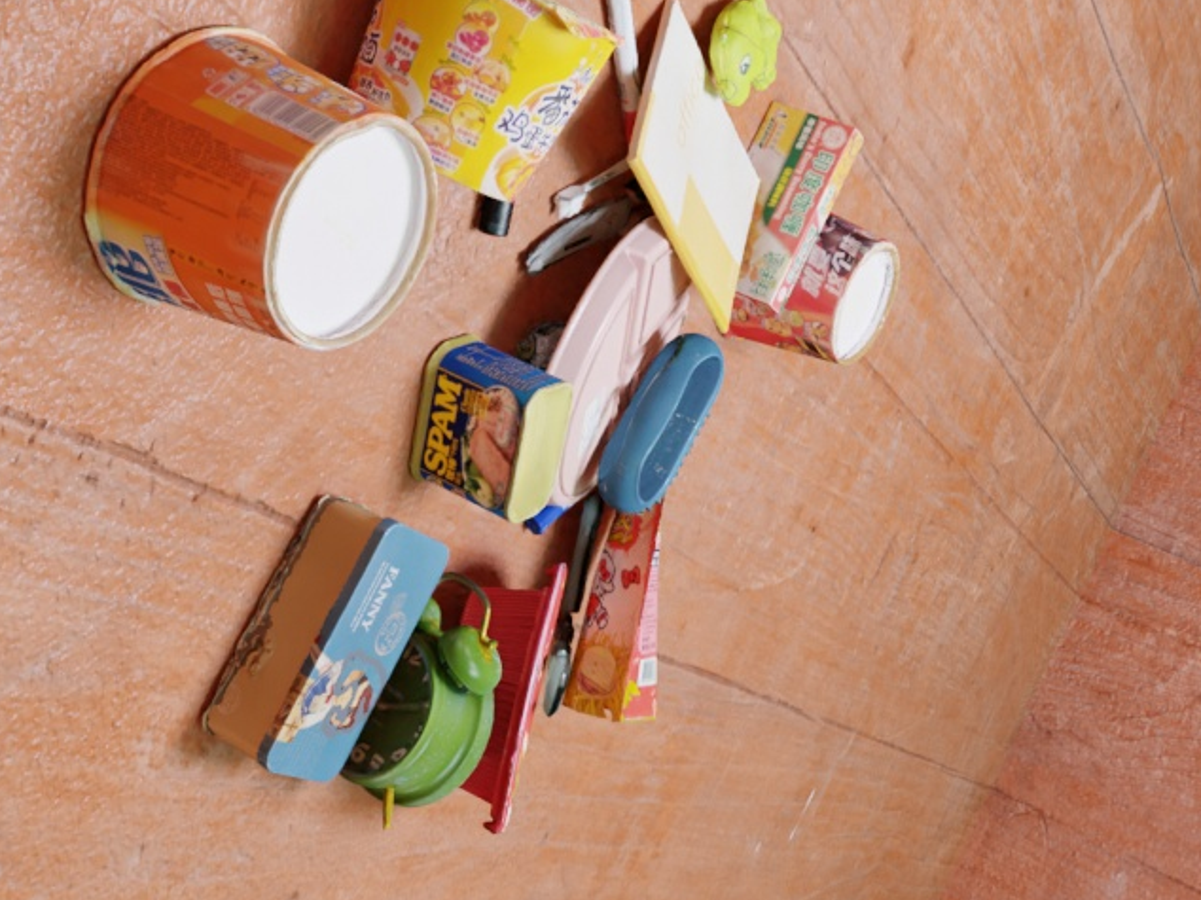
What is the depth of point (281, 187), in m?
0.807
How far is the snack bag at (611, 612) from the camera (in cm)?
134.2
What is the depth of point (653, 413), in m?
1.223
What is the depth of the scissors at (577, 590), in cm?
132.4
